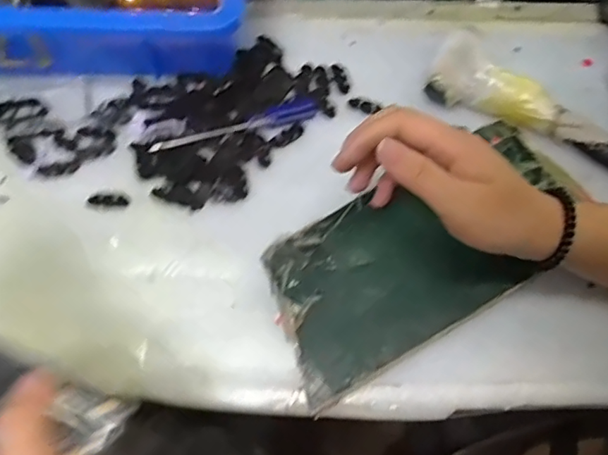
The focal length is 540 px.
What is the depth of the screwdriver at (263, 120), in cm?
40.7
